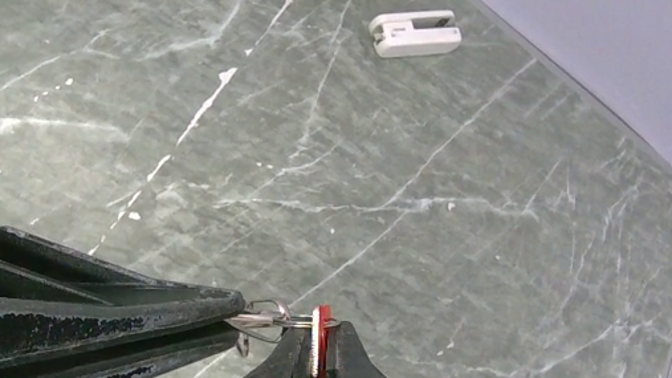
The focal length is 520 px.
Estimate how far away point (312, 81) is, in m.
0.527
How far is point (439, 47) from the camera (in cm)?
57.8
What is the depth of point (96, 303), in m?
0.139
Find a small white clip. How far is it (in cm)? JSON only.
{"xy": [418, 33], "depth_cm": 55.5}
